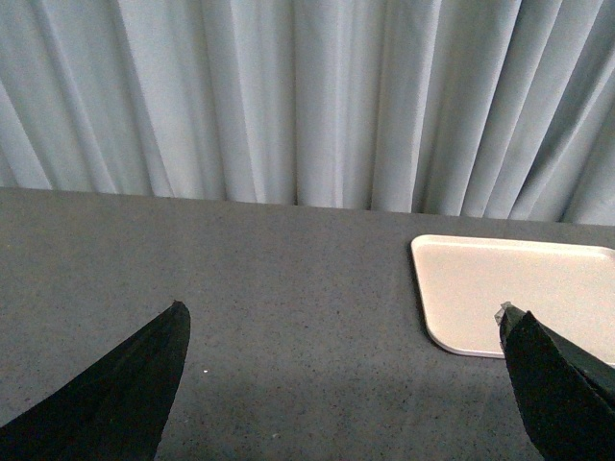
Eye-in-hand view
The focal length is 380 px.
Query: Can you tell if the spot at pixel (171, 235) is closer to the camera than the plate at (519, 289)? Write 1 for yes and 0 for no.
Result: 0
Query: Tell me the distance between the spot at pixel (491, 59) and the plate at (519, 289).
Result: ~12.3 inches
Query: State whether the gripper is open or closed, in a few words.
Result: The gripper is open.
Query: distance the spot at pixel (317, 437) and the spot at pixel (594, 171)
Result: ~24.1 inches
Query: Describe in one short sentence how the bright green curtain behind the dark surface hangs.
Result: The curtain is pale grey rather than bright green, and it hangs in vertical folds.
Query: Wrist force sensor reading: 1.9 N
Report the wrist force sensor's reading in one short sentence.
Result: The wrist force sensor reads 1.9 N.
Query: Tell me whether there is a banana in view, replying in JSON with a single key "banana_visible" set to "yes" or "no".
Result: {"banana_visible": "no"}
